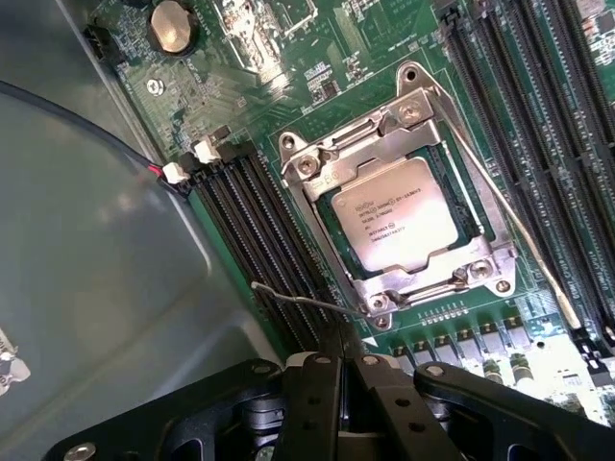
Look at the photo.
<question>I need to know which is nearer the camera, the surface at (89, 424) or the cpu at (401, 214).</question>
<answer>surface at (89, 424)</answer>
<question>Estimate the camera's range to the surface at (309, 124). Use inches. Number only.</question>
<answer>6.4</answer>
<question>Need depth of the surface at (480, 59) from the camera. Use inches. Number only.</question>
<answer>5.3</answer>
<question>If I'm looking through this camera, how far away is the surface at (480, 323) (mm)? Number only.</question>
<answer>168</answer>
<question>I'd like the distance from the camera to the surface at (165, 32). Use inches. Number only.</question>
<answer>6.4</answer>
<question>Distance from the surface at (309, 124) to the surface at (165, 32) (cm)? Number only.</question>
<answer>7.5</answer>
